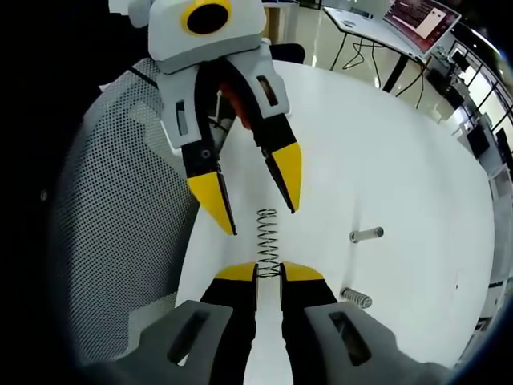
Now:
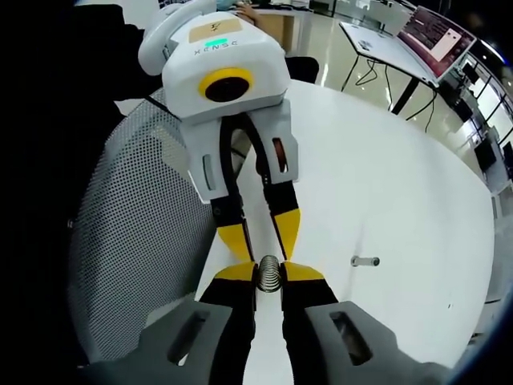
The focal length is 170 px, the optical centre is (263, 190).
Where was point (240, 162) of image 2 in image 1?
[222, 136]
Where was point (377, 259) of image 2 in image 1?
[380, 229]
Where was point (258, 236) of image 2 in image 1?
[245, 211]
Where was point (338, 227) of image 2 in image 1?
[333, 199]
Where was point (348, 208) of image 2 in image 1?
[342, 179]
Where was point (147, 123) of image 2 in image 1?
[128, 92]
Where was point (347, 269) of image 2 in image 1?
[347, 246]
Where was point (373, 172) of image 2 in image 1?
[365, 144]
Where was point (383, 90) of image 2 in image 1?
[372, 76]
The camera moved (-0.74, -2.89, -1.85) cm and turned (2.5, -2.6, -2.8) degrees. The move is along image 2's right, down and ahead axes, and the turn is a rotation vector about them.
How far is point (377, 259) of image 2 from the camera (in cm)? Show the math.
In image 1: (380, 229)
Lens distortion: too large to triangulate
Depth ≈ 16.1 cm
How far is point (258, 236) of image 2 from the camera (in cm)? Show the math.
In image 1: (245, 211)
Lens distortion: small
Without the rotation = (245, 211) rotated by (-2.5, 2.6, 2.8) degrees = (251, 218)
Shift in y = 218 − 236 = -18 px
Pixels from centre = 218 − 190 = 28 px
Depth = (focal length × move down − pixels from centre × move ahead) / shift = (170 × (-2.89) − 28 × (-1.85)) / (-18) = (-491.3 − (-51.8)) / (-18) = -439.5 / (-18) = 24.4 cm
